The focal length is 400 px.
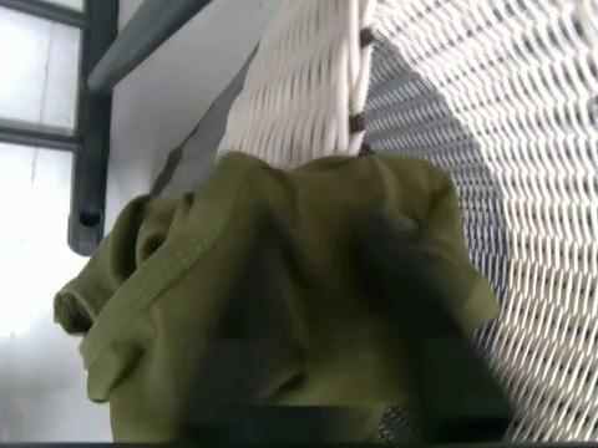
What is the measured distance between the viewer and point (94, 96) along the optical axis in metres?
0.466

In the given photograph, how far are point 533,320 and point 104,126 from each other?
529mm

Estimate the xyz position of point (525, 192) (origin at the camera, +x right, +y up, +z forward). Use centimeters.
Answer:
(21.7, 3.0, 39.4)

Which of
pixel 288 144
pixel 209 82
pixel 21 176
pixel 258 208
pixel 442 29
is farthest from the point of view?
pixel 209 82

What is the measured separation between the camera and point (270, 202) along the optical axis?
116 millimetres

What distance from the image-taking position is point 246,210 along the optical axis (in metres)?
0.117

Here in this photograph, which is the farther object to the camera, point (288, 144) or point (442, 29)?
point (442, 29)

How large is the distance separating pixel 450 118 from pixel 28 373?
56.6cm

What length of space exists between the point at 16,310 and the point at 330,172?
1.661ft

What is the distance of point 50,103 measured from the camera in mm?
461

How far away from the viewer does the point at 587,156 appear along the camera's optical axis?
32.2cm

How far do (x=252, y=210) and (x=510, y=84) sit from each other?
0.288 metres

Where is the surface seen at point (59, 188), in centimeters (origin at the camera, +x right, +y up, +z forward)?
(-29.2, 4.3, 48.2)

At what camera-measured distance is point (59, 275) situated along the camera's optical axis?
19.41 inches

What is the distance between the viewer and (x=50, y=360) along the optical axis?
49.8 cm

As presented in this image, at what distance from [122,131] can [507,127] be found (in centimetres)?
43.5

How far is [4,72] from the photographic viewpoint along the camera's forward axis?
1.425ft

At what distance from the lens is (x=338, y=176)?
12.4 centimetres

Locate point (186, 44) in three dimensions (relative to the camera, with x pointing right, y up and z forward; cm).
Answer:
(-15.1, 24.1, 53.7)

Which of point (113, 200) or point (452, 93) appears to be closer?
point (452, 93)

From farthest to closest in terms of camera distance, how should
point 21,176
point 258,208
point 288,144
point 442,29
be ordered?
point 21,176
point 442,29
point 288,144
point 258,208

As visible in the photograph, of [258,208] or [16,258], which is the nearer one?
[258,208]

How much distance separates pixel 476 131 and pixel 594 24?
136mm
